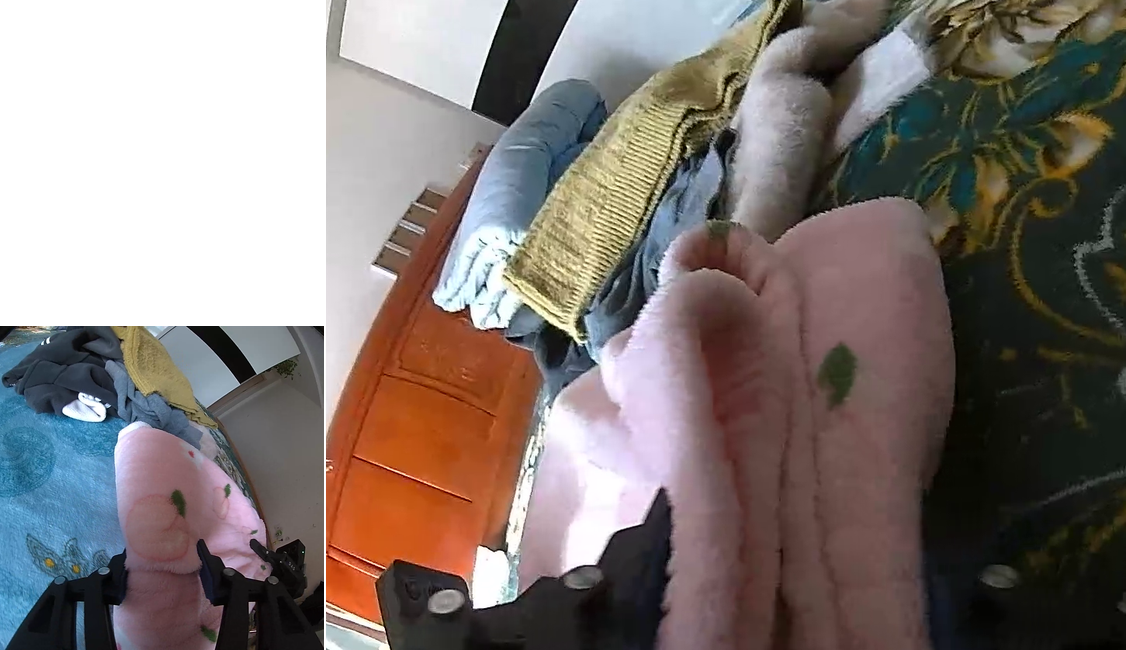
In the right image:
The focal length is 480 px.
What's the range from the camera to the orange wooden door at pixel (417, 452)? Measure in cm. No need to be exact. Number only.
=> 106
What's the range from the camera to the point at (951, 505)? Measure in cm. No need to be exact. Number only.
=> 12
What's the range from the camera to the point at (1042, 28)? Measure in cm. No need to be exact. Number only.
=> 15
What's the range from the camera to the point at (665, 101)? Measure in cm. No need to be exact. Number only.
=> 40
